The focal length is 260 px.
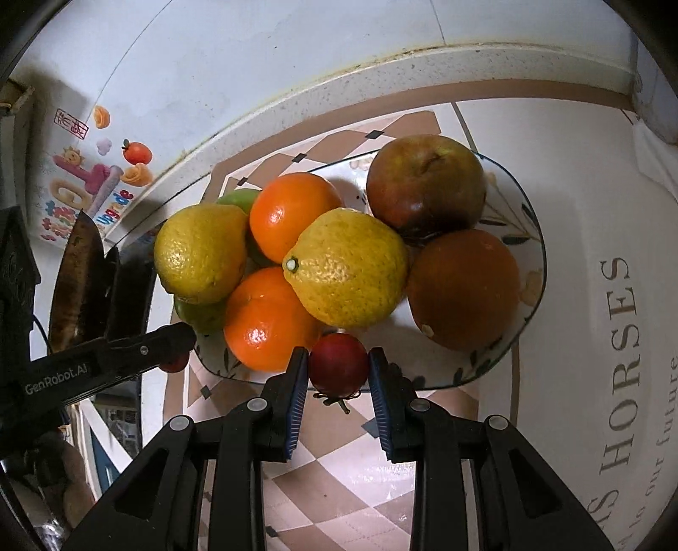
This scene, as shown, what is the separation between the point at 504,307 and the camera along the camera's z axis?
0.086 metres

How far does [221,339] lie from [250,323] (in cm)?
8.9

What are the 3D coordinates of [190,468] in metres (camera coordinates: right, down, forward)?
(-0.039, 0.048, 0.049)

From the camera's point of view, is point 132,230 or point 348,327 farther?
point 132,230

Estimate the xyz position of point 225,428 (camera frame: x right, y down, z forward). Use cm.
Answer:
(-3.1, 3.9, 6.0)

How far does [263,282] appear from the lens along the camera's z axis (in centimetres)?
14.0

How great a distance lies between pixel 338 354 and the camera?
0.112 metres

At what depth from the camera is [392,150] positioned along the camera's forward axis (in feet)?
0.389

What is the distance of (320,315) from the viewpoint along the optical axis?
118 mm

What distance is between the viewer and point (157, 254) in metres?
0.131

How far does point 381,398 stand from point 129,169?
19.97 inches

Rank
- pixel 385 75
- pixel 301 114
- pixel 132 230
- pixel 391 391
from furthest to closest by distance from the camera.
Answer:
pixel 132 230, pixel 301 114, pixel 385 75, pixel 391 391

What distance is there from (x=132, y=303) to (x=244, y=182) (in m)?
0.287

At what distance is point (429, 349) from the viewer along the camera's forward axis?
0.131m

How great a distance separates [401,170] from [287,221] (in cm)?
6.7

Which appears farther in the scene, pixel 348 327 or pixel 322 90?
pixel 322 90

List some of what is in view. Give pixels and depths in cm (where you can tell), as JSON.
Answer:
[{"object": "green fruits", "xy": [237, 200]}, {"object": "leaf-patterned plate", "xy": [525, 296], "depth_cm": 10.5}]

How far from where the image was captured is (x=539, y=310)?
0.119 metres
